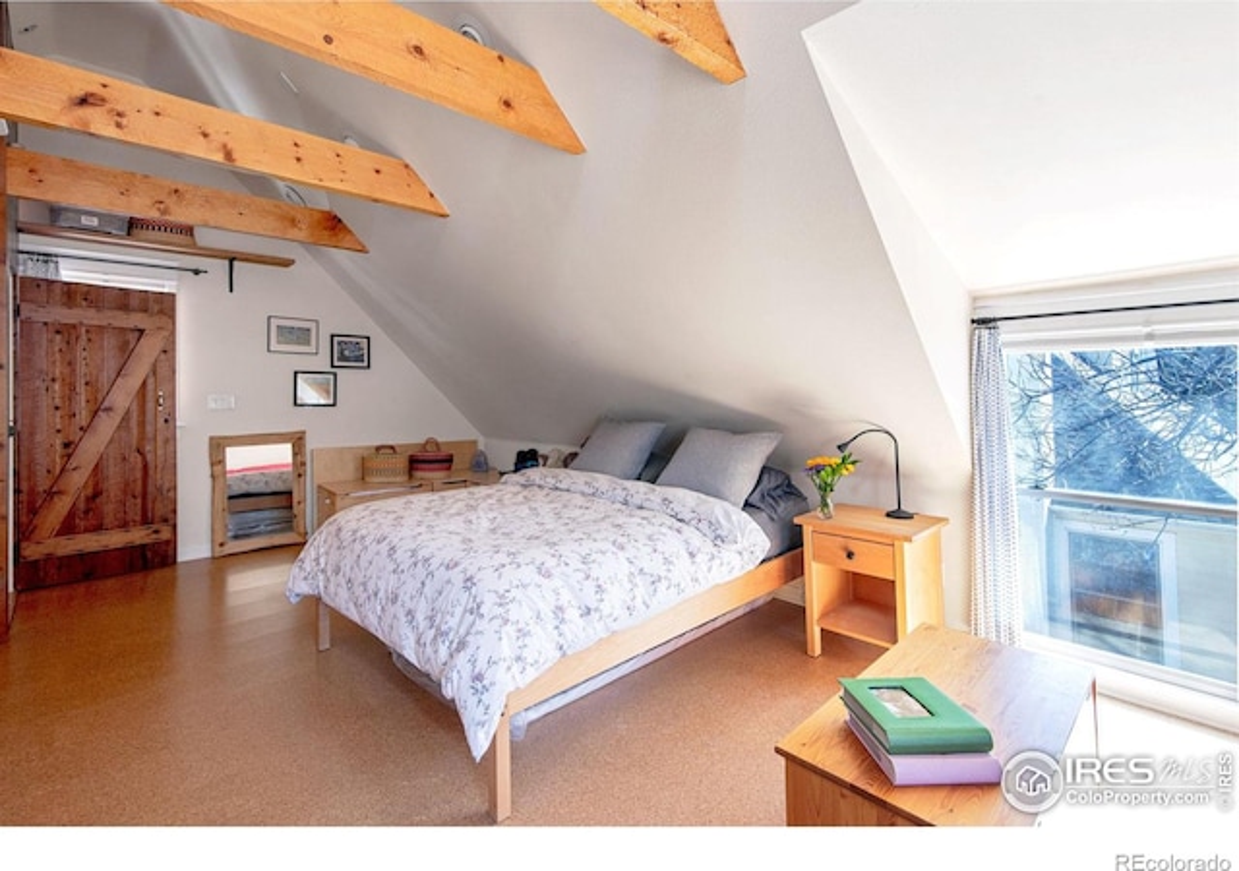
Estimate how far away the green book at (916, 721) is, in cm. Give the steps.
Edge pixels: (840, 681), (993, 747)
Physical size ≈ 35.0 cm
Apparent size = √((993 − 840)² + (747 − 681)²) = 167 px
Focal length ≈ 580 px
Distance from the camera = focal length × physical size / apparent size = 580 × 35.0 / 167 = 121.6 cm
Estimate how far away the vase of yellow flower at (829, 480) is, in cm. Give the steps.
Edge pixels: (829, 455), (829, 518)
Physical size ≈ 29.3 cm
Apparent size = 518 − 455 = 63 px
Distance from the camera = focal length × physical size / apparent size = 580 × 29.3 / 63 = 269.7 cm
